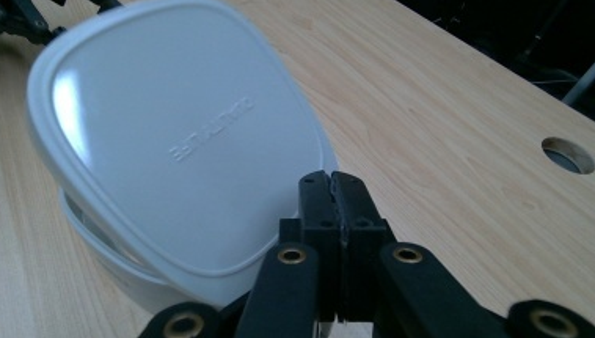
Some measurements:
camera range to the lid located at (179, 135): 0.099 m.
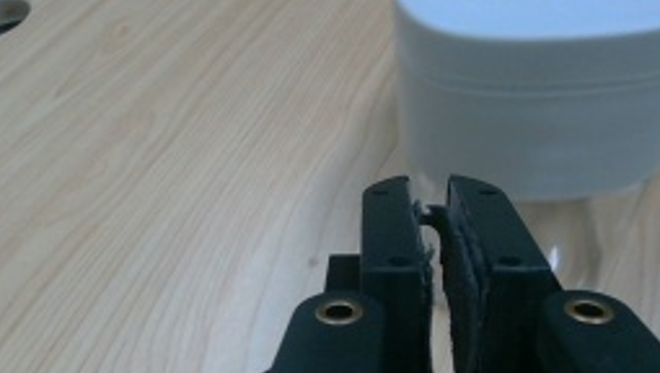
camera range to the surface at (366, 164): 0.255 m.
